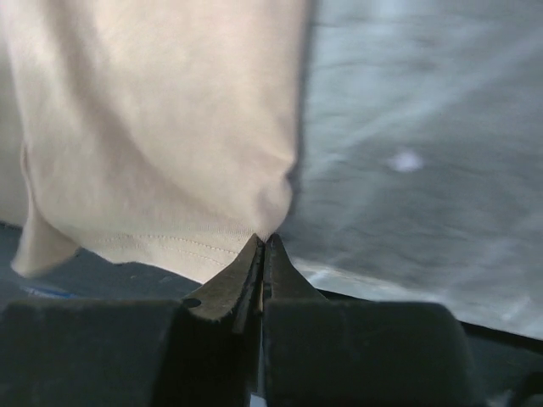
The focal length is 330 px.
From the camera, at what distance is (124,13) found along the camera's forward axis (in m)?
0.117

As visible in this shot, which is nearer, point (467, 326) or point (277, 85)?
point (277, 85)

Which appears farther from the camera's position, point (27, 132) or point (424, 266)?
point (27, 132)

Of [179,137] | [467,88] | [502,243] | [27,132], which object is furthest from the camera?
[27,132]

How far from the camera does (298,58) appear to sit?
104 mm

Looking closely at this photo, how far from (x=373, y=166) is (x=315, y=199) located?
1.06 inches

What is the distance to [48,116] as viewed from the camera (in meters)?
0.154

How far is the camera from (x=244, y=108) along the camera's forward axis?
0.393 feet

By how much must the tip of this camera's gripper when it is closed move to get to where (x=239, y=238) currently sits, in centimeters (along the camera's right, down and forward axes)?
(-1.3, -0.1, 0.8)

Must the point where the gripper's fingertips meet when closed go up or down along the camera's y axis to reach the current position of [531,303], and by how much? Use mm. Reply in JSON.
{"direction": "down", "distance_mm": 21}

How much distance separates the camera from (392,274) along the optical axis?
0.462ft

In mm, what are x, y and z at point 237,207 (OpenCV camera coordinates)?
(-18, 2, 146)

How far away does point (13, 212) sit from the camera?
204mm

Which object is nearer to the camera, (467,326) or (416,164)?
(416,164)

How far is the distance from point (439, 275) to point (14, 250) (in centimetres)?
26.6

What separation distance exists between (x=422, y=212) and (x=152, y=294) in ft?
0.540

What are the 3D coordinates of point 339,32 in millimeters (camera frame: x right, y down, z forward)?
(18, -49, 96)

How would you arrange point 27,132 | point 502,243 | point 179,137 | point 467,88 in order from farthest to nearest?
point 27,132 > point 179,137 > point 502,243 > point 467,88

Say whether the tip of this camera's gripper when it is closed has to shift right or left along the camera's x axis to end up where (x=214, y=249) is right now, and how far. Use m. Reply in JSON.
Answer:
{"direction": "left", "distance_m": 0.027}

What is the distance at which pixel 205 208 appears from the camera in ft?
0.504

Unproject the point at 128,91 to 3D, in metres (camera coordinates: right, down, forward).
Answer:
(-0.061, -0.045, 0.134)

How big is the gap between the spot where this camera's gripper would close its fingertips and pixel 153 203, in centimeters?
5.9

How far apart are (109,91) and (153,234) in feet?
0.239

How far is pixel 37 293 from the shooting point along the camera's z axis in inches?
9.96

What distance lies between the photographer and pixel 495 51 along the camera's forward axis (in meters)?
0.087

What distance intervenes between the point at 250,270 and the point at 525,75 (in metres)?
0.093

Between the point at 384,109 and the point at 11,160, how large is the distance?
0.635ft
